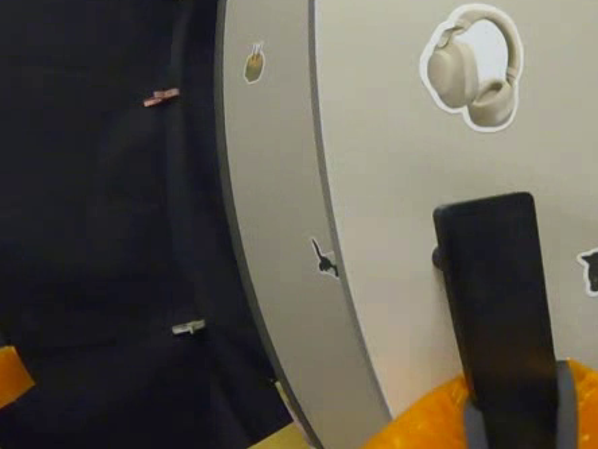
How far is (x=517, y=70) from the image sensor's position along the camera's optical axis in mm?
114

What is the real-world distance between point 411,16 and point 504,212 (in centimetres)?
8.5

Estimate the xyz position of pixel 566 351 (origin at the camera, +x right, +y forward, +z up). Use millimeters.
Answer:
(83, 119, -52)

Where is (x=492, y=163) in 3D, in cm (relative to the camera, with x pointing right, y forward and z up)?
(6.0, 12.4, 2.1)

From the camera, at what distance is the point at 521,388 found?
103 millimetres

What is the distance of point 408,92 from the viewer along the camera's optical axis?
13.6 cm

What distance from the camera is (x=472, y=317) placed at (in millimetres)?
107

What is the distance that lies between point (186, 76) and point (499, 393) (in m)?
0.873

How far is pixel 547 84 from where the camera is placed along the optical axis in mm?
110

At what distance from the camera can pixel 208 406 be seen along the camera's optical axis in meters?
0.588

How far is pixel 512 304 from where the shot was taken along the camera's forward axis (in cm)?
10.5

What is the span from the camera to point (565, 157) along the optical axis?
0.368ft

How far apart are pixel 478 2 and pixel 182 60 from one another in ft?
2.735

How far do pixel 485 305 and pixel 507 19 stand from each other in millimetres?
102

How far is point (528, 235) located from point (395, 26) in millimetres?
94

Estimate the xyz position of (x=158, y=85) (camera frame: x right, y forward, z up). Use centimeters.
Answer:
(-33.8, 87.7, 30.5)

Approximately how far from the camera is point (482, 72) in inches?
4.74
